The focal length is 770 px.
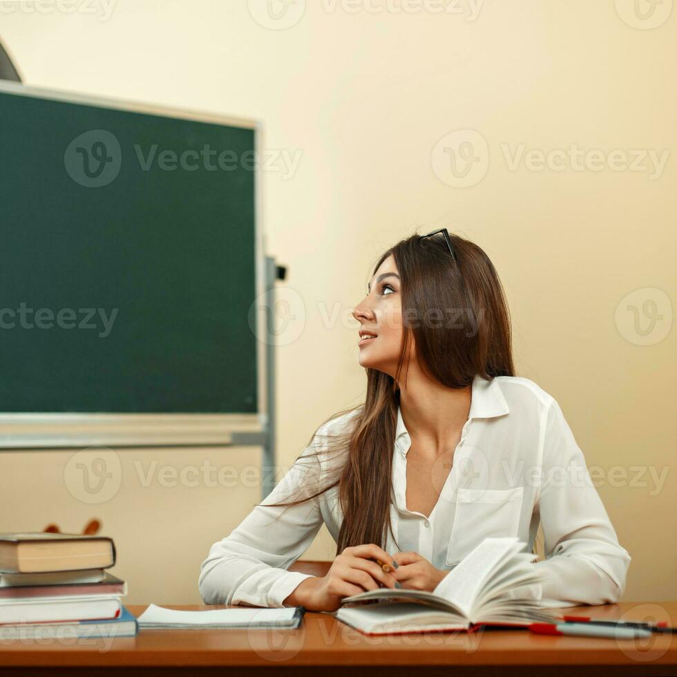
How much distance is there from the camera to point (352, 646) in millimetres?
784

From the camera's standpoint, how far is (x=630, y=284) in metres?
2.44

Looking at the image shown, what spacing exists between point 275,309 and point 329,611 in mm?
1386

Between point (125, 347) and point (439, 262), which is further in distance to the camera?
point (125, 347)

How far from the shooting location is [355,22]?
99.0 inches

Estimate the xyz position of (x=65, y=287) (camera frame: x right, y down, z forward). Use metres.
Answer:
(-0.66, -0.12, 1.85)

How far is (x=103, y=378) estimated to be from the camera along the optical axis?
1877 millimetres

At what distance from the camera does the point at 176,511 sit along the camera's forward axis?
2322mm

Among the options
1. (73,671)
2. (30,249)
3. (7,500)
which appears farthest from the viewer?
(7,500)

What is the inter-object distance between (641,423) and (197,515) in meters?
1.41

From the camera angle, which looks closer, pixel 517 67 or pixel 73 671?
pixel 73 671

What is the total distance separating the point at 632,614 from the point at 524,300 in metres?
1.52

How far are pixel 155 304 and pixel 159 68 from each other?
0.92 metres

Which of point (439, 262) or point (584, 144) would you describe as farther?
point (584, 144)

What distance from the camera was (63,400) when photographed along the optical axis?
182 centimetres

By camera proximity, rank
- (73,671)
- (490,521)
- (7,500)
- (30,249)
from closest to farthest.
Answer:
(73,671) < (490,521) < (30,249) < (7,500)

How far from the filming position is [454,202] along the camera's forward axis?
8.11ft

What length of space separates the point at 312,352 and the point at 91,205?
86cm

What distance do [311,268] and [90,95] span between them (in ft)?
2.84

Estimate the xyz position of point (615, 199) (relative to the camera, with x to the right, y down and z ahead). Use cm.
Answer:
(89, -45, 246)

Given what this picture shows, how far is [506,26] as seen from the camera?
2.51 meters

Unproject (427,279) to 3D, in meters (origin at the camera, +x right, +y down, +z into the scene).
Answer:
(0.18, -0.12, 1.56)

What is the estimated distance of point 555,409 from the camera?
59.2 inches
